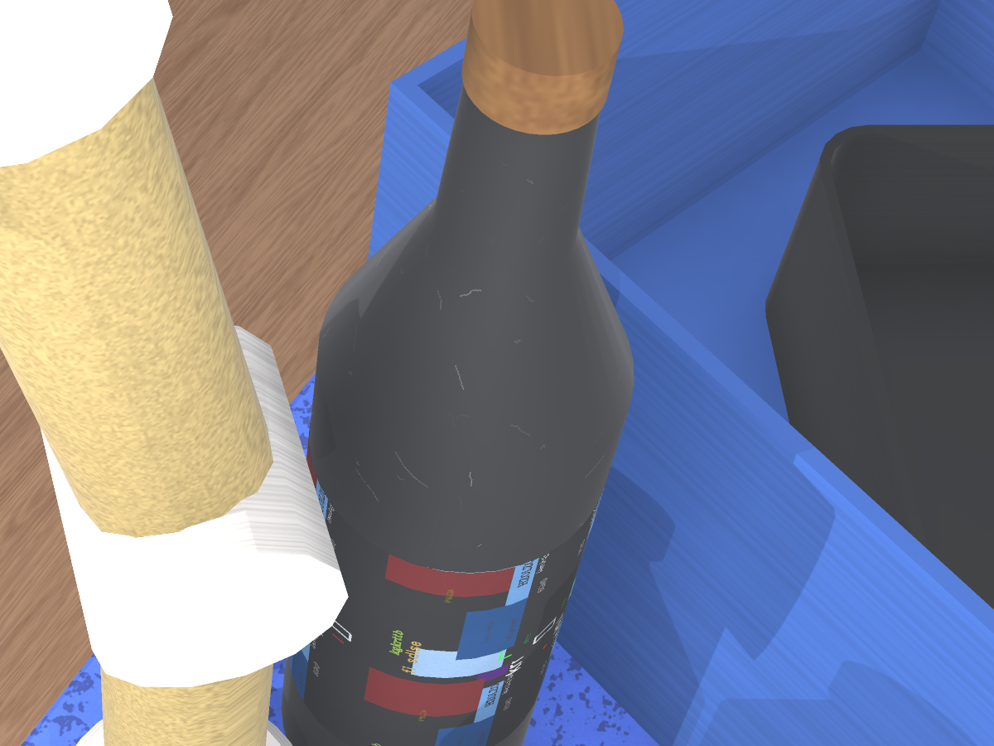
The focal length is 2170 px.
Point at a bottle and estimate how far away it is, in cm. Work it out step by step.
Location: (470, 409)
Edges: (317, 359), (632, 391)
Size in the image = sqrt((632 - 317)^2 + (391 - 359)^2) = 317 px
True size ≈ 7.5 cm
Depth = focal length * true size / size in the image = 2170 * 7.5 / 317 = 51.3 cm
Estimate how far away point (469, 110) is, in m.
0.436
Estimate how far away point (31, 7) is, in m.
0.297
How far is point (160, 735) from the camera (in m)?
0.522
